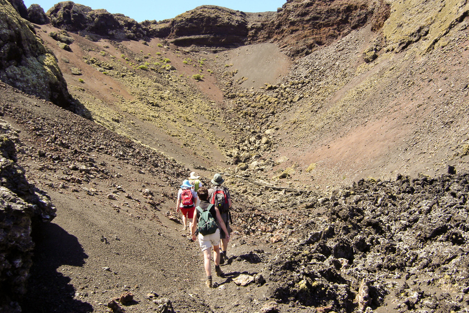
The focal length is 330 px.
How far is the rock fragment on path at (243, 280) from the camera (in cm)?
571.1
